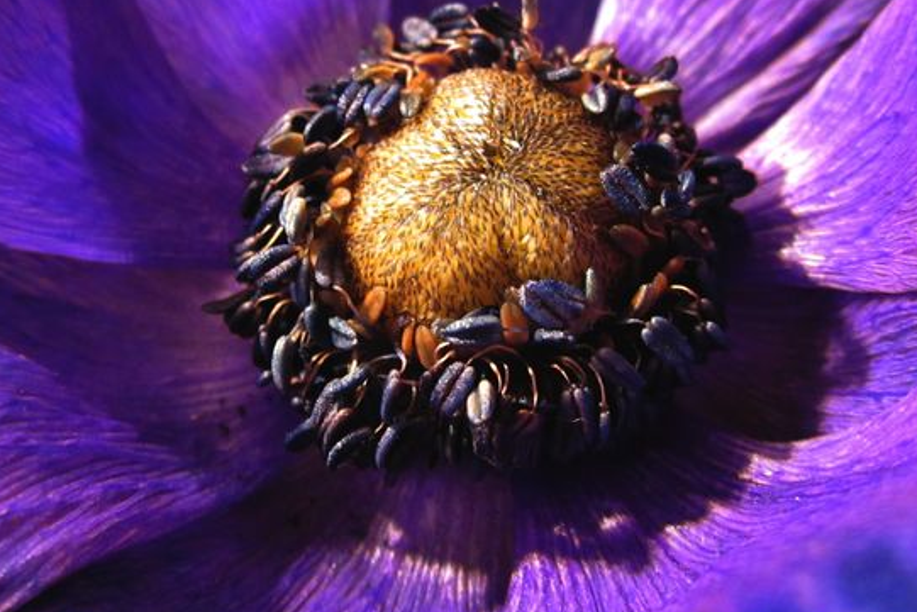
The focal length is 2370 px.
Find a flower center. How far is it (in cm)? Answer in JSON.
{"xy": [482, 250], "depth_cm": 11.6}
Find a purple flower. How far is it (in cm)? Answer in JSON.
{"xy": [95, 221], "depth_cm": 12.6}
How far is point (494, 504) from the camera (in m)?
0.119
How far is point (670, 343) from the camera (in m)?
0.115
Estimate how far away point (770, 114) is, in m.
0.131
